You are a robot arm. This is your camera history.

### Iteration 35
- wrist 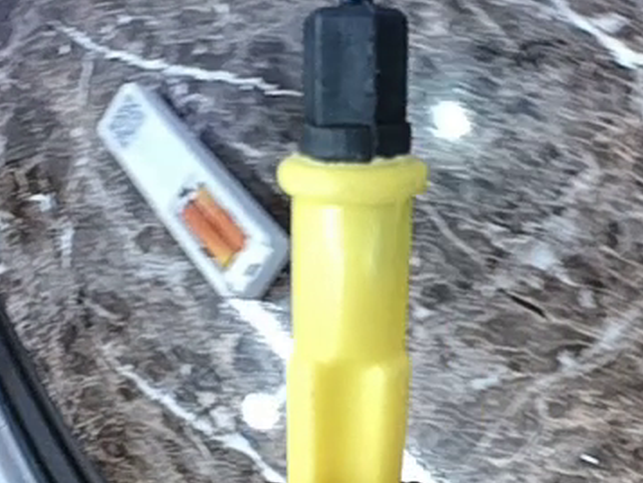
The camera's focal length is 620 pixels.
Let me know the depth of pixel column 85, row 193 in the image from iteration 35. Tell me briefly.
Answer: 37.4 centimeters or so.
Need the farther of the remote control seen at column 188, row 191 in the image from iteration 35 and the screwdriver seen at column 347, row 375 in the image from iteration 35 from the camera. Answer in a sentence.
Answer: The remote control is farther.

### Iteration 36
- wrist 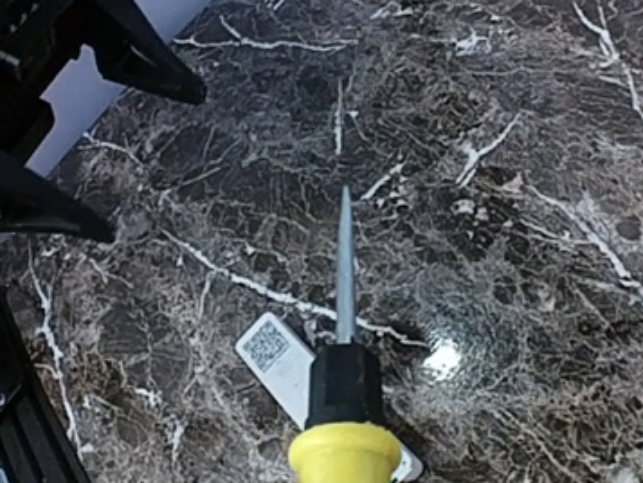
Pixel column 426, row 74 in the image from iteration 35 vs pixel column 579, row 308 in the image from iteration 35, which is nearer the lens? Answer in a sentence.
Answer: It's pixel column 579, row 308 in the image from iteration 35.
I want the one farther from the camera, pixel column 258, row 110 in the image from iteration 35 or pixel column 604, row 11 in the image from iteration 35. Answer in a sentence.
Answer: Pixel column 258, row 110 in the image from iteration 35 is further away.

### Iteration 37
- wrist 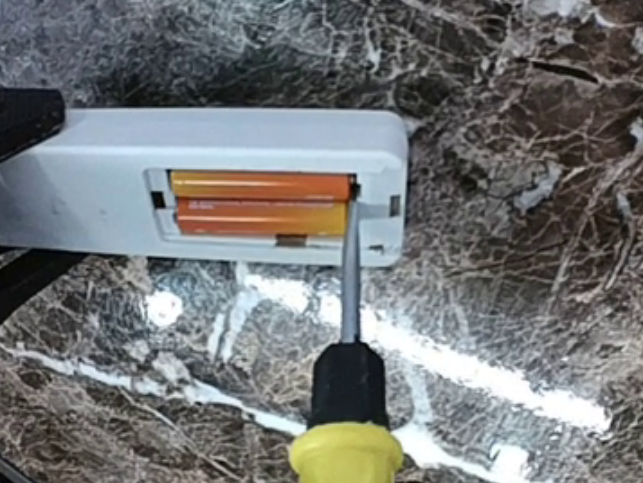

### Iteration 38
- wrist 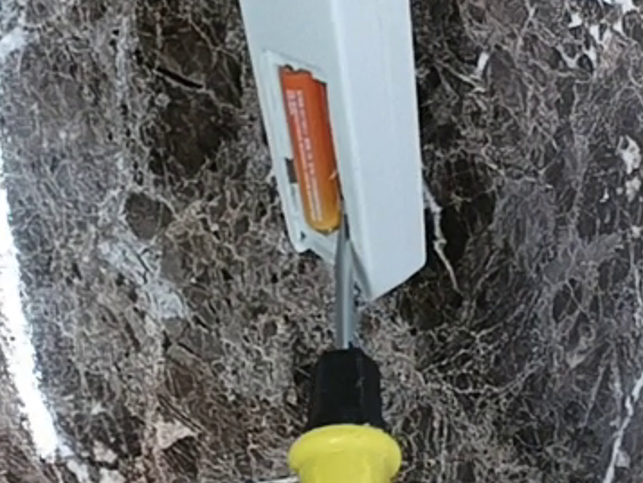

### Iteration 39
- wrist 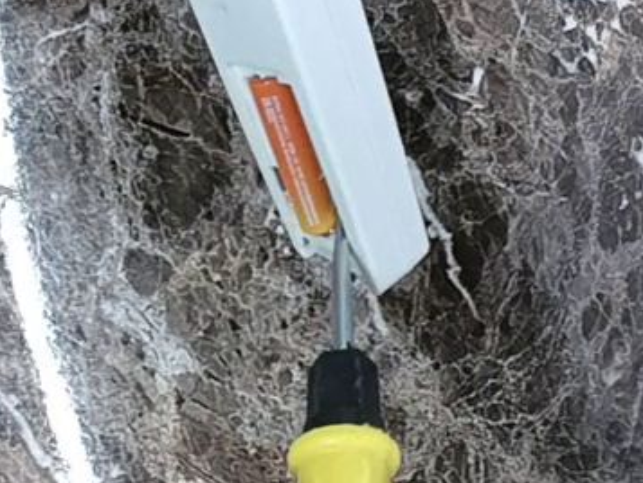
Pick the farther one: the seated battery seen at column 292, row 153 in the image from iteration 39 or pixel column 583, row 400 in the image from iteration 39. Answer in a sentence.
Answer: Pixel column 583, row 400 in the image from iteration 39 is further away.
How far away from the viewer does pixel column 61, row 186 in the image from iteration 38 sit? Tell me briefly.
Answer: About 20.3 centimeters from the camera.

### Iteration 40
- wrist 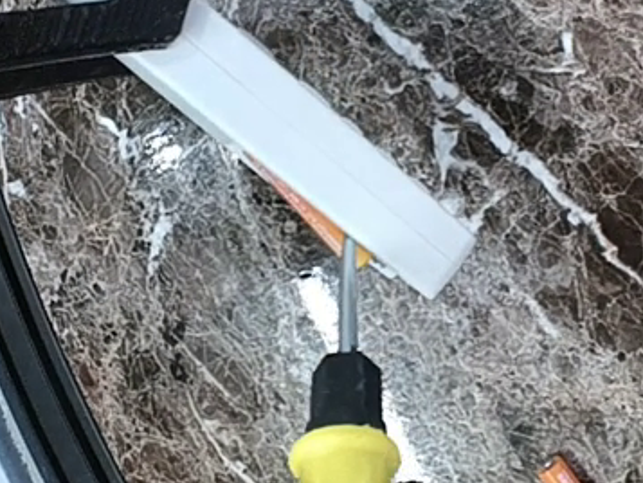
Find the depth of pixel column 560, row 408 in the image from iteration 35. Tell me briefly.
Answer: Maybe 20.5 centimeters.
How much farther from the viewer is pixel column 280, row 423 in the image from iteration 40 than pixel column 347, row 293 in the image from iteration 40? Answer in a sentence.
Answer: I'd say 10.4 centimeters.
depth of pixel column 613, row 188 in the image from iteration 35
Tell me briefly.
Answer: Around 20.6 centimeters.
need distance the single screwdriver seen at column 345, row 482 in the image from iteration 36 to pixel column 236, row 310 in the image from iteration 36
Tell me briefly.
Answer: Close to 36.7 centimeters.
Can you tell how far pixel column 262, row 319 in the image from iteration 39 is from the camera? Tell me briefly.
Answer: Approximately 21.4 centimeters.
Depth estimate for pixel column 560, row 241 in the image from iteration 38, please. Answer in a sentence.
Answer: It's 24.6 centimeters away.
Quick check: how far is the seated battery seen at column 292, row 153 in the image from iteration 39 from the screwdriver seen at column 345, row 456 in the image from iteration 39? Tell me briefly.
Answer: Estimated: 7.0 centimeters.
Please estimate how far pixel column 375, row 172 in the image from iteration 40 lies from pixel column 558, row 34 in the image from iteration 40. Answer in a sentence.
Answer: I'd say 10.2 centimeters.
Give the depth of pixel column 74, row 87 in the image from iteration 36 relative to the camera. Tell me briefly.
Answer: Around 72.4 centimeters.
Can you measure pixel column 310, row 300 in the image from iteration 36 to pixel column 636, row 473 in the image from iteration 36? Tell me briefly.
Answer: Looks like 23.8 centimeters.
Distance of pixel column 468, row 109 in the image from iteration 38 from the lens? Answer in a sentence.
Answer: Its depth is about 22.7 centimeters.
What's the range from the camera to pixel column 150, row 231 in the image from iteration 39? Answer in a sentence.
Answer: Pixel column 150, row 231 in the image from iteration 39 sits about 20.5 centimeters away.
